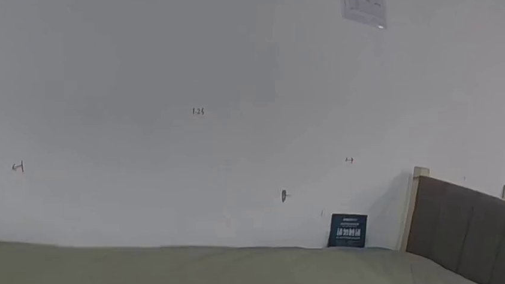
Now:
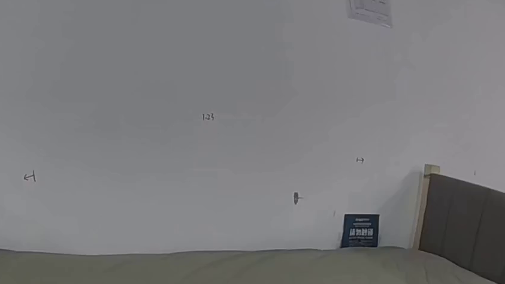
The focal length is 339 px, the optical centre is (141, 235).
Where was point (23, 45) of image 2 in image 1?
[16, 35]
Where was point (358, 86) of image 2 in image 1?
[350, 86]
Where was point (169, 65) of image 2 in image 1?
[161, 59]
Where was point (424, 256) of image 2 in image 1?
[411, 257]
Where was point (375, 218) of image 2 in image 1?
[363, 218]
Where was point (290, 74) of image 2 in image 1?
[282, 72]
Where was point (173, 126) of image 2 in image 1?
[162, 120]
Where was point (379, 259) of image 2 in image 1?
[366, 259]
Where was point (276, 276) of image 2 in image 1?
[261, 272]
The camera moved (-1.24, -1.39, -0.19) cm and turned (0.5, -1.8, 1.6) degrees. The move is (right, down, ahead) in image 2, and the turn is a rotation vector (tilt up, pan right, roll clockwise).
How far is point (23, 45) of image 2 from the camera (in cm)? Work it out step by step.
In image 1: (16, 35)
Lens distortion: too large to triangulate
Depth by eye ≈ 104.7 cm
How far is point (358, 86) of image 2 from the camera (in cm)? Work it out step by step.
In image 1: (350, 86)
Lens distortion: too large to triangulate
Depth by eye ≈ 103.0 cm
